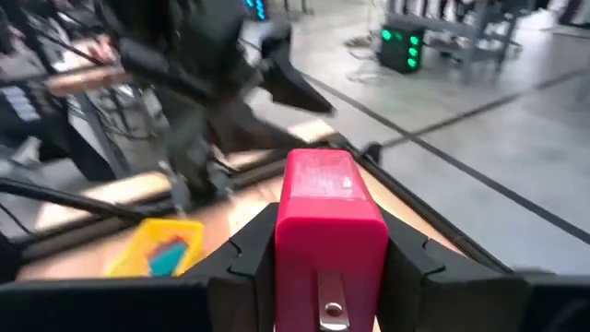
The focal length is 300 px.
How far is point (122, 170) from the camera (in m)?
1.879
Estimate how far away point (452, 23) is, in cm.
295.6
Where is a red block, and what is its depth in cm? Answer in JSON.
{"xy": [330, 231], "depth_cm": 7.3}
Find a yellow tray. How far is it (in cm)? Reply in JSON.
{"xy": [157, 231], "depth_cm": 54.6}
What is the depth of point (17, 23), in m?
1.463
